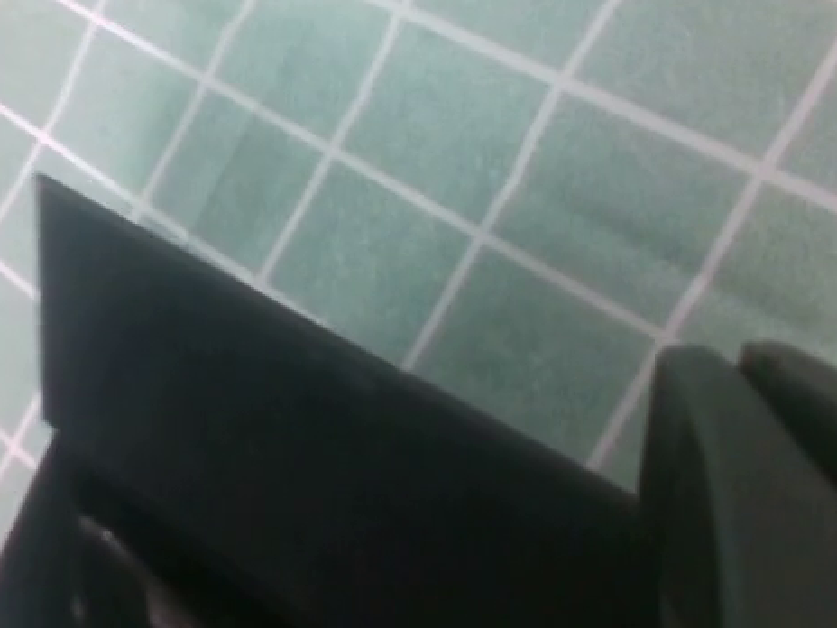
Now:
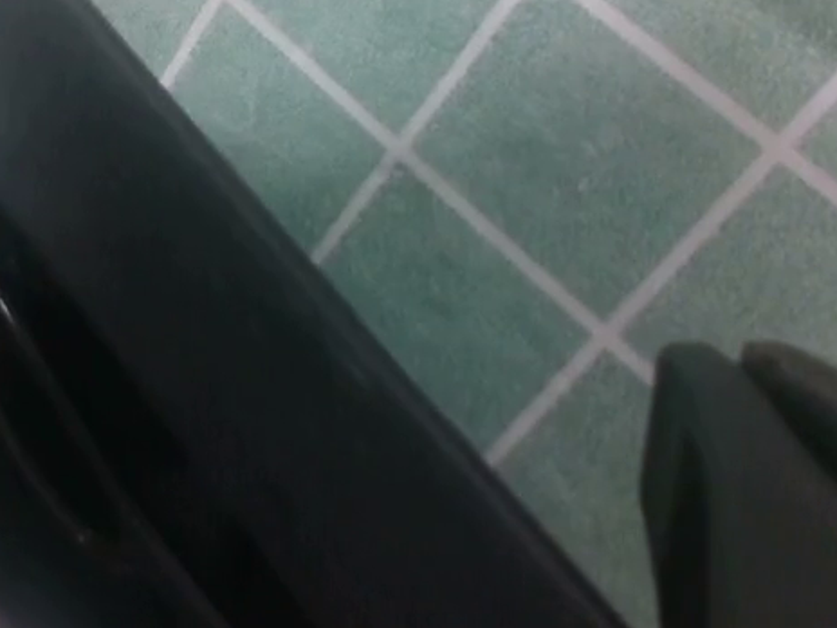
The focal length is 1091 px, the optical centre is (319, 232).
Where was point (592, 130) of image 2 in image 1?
[536, 345]
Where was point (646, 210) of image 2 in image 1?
[583, 397]
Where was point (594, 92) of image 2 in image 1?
[533, 319]
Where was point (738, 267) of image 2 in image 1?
hidden
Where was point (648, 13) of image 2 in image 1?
[560, 260]
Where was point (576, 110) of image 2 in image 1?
[523, 333]
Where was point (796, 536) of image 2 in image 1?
on the gripper
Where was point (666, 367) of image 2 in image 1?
on the gripper
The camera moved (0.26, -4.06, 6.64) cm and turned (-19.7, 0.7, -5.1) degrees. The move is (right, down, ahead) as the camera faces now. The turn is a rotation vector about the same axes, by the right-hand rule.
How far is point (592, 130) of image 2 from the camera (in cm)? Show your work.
In image 1: (536, 345)
Lens distortion: small
Corrected for the turn = (536, 345) rotated by (19.7, -0.7, 5.1) degrees = (532, -16)
Disparity in y = -16 - 130 = -146 px
Pixels from centre = -16 - 232 = -248 px
Depth = (focal length * move down - pixels from centre * move ahead) / disparity = (1091 * (-4.06) - (-248) * 6.64) / (-146) = (-4429.46 - (-1646.72)) / (-146) = -2782.74 / (-146) = 19.1 cm
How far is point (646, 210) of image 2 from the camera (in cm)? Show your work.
In image 1: (583, 397)
Lens distortion: small
Corrected for the turn = (583, 397) rotated by (19.7, -0.7, 5.1) degrees = (571, 41)
Disparity in y = 41 - 210 = -169 px
Pixels from centre = 41 - 232 = -191 px
Depth = (focal length * move down - pixels from centre * move ahead) / disparity = (1091 * (-4.06) - (-191) * 6.64) / (-169) = (-4429.46 - (-1268.24)) / (-169) = -3161.22 / (-169) = 18.7 cm
